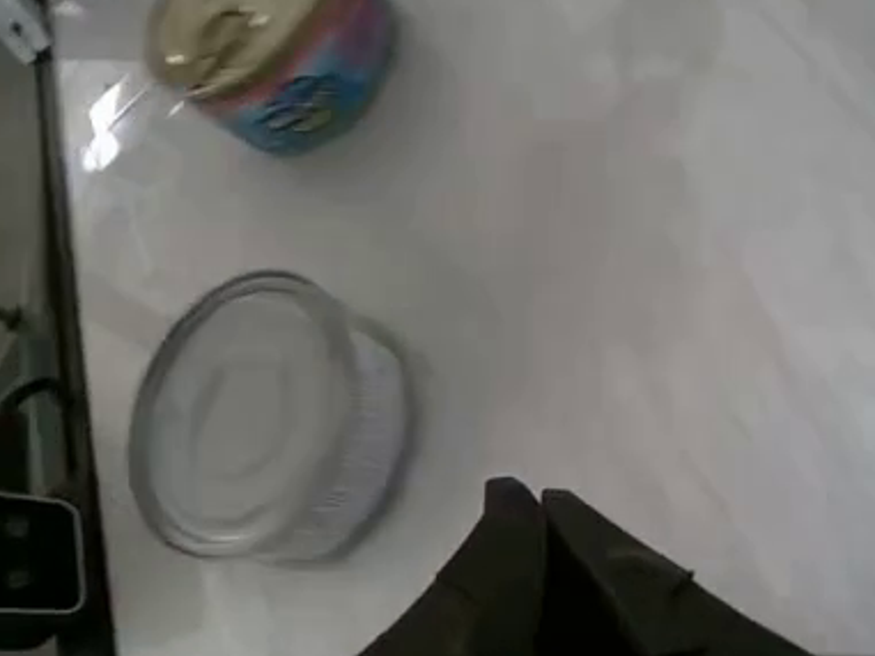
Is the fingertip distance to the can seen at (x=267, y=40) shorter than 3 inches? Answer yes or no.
no
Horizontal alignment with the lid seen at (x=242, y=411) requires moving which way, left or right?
left
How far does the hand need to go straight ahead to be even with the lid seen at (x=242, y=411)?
3.9 inches
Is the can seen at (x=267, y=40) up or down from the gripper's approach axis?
up
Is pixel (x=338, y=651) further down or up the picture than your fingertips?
down
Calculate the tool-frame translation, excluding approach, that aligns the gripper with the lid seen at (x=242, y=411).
2.9 inches left / 0.9 inches down
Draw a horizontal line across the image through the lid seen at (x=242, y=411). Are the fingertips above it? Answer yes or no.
no
